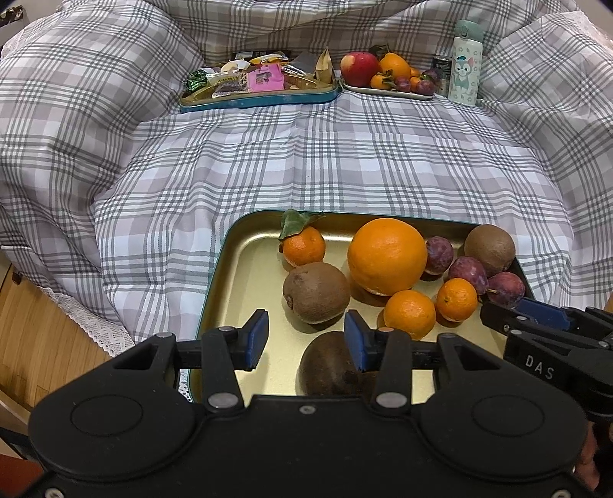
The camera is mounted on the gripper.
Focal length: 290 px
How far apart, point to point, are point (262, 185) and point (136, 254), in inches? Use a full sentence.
Measured point to point, point (262, 185) and point (136, 254) are 7.0 in apart.

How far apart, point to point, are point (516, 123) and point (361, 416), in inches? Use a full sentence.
Measured point to point, point (516, 123) and point (361, 416) are 23.5 in apart.

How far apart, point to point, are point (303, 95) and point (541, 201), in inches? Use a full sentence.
Measured point to point, point (303, 95) and point (541, 201) are 16.9 in apart.

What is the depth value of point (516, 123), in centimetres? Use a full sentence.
In camera coordinates, point (516, 123) has a depth of 40.5 cm.

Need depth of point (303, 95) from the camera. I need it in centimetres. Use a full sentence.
Relative to the camera, point (303, 95) sits at a depth of 45.3 cm.

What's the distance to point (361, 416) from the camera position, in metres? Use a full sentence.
The depth of point (361, 416) is 0.056 m.

